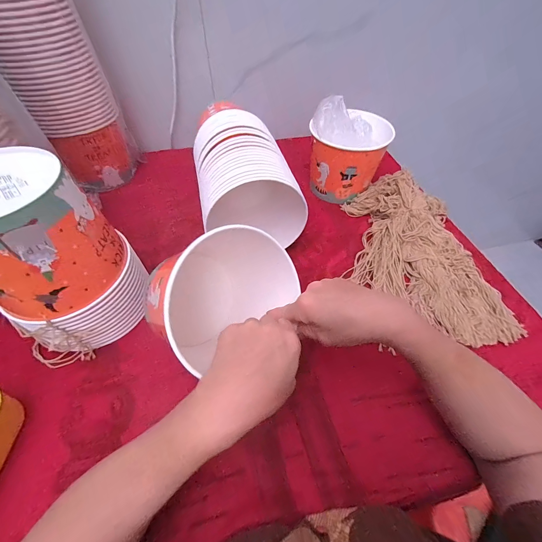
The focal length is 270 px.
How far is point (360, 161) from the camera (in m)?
0.485
